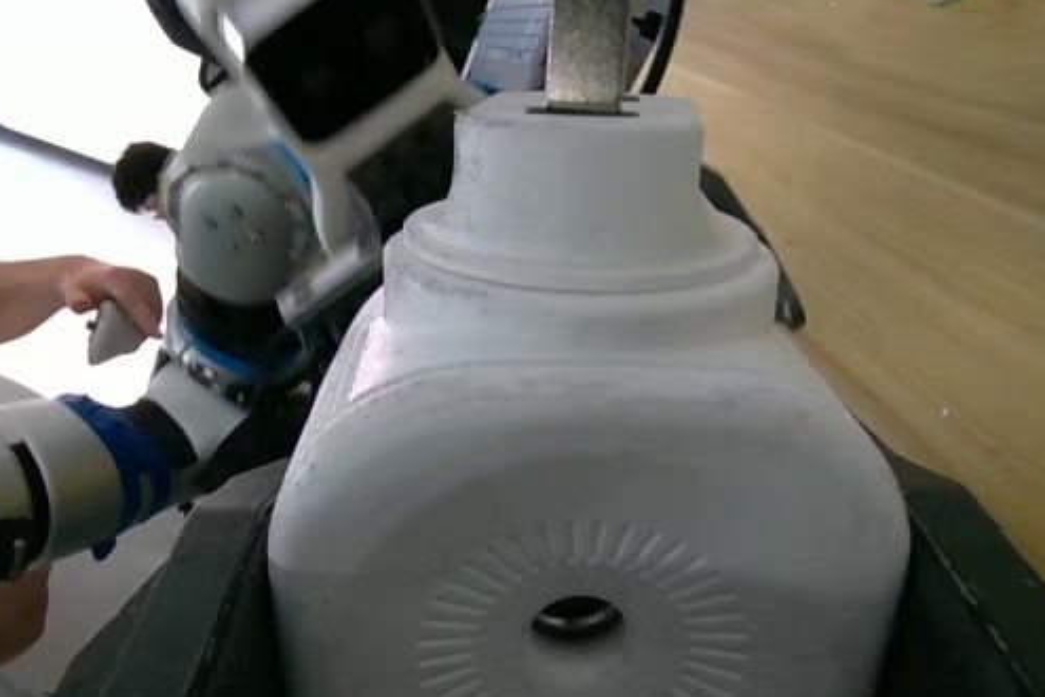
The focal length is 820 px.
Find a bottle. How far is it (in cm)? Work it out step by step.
Position in the image: (587, 543)
Edges: (288, 477), (891, 477)
Apparent size = 891 − 288 = 603 px
Actual size ≈ 5.1 cm
Depth = focal length × actual size / apparent size = 820 × 5.1 / 603 = 6.9 cm
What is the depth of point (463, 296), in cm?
7.1
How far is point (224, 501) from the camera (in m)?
0.08
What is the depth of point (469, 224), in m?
0.07
